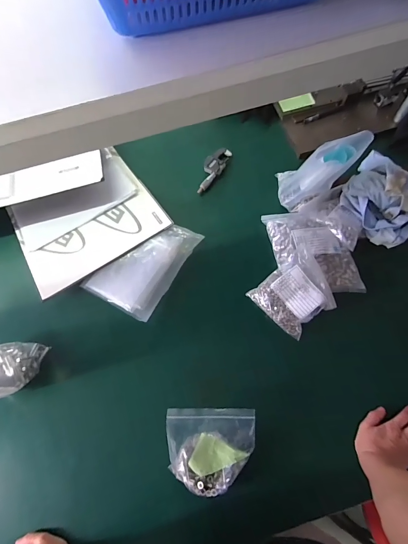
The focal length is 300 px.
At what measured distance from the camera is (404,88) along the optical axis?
0.85 metres

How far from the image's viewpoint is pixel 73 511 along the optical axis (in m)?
0.62

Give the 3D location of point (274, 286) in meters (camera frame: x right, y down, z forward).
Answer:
(0.148, 0.030, 0.633)

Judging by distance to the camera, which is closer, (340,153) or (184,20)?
(184,20)

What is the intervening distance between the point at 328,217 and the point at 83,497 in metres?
0.81

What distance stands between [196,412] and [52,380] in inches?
14.83

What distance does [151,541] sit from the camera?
2.122 feet

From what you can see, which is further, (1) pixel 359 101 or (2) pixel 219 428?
(1) pixel 359 101

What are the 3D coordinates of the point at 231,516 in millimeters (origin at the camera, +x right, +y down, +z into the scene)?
(61, 544, 666)

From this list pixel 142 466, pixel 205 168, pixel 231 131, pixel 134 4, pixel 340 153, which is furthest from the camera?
pixel 231 131

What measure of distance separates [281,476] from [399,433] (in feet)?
0.99

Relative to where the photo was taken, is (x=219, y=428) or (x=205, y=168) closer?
(x=219, y=428)

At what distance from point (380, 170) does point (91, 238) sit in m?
0.68

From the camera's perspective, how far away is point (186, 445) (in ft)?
1.75

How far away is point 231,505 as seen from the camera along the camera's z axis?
0.68 m

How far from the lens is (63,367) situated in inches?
27.78

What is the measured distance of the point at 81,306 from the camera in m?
0.74

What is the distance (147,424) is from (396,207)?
762mm

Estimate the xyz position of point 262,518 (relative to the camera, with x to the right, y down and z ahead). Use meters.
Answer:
(0.129, 0.538, 0.655)

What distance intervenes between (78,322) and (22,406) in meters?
0.20

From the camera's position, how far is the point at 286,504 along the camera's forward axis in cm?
66.0

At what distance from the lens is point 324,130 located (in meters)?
0.87

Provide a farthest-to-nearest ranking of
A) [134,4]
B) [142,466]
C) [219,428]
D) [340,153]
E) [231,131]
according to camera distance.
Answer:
[231,131]
[142,466]
[340,153]
[219,428]
[134,4]
